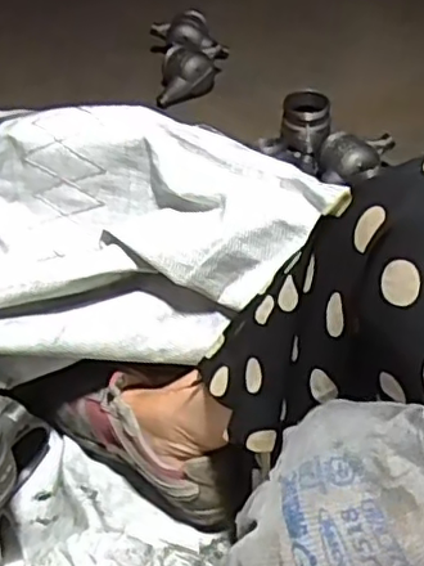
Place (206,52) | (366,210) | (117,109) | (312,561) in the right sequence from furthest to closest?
1. (206,52)
2. (117,109)
3. (366,210)
4. (312,561)

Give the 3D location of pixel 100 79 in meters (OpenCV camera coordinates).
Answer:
(-0.229, -0.420, 1.506)

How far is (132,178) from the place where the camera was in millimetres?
688

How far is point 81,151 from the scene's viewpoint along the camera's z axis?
0.679 meters

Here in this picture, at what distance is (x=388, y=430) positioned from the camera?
0.835 ft

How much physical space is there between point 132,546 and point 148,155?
349 millimetres

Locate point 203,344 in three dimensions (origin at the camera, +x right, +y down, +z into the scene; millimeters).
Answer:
(-7, 54, 655)

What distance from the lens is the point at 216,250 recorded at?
1.993ft

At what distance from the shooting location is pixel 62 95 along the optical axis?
4.897 ft

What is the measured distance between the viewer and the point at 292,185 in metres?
0.627

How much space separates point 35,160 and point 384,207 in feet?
1.294

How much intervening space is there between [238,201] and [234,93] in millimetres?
807

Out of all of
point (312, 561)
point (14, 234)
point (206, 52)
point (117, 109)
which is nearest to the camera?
point (312, 561)

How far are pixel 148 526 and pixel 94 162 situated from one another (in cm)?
34.3

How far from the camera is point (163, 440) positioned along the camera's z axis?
0.666 metres

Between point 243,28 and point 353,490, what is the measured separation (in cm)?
135.3

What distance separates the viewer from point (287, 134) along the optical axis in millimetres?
1194

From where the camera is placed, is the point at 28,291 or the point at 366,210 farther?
the point at 28,291

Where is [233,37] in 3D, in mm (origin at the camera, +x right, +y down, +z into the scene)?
(42, -487, 1442)

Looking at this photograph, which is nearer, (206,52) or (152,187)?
(152,187)

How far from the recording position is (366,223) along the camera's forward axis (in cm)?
41.8

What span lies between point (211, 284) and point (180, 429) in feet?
0.428

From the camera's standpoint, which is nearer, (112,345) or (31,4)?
(112,345)
